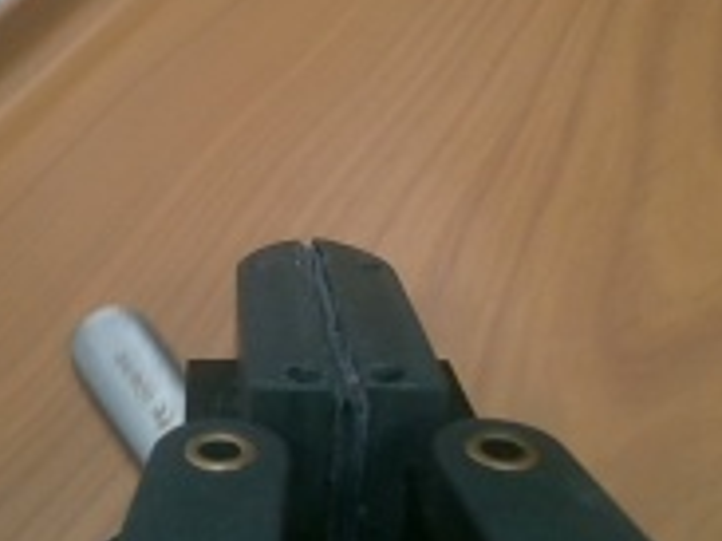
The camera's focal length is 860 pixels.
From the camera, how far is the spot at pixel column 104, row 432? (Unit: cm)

12.1 cm.

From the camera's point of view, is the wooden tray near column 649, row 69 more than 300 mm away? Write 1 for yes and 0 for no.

0

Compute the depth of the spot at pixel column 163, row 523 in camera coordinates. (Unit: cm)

6.2 cm.

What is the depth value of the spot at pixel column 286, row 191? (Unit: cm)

14.6 cm.

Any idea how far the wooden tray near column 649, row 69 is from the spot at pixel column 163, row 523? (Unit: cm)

13.5 cm.

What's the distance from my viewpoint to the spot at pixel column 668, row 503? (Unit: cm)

12.3 cm.

